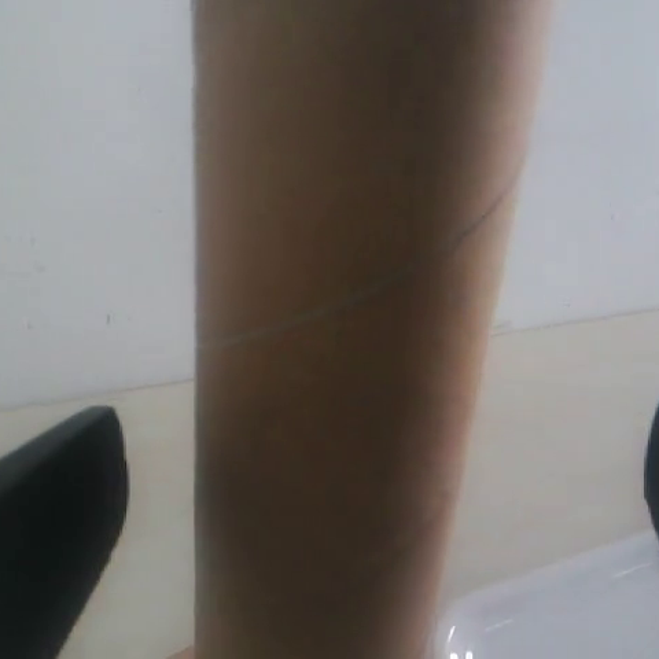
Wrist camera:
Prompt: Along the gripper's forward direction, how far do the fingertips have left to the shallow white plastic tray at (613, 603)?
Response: 4.6 inches

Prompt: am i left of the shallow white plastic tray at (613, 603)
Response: yes

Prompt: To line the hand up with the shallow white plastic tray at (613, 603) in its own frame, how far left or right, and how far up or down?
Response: right 3.6 inches, then down 5.7 inches

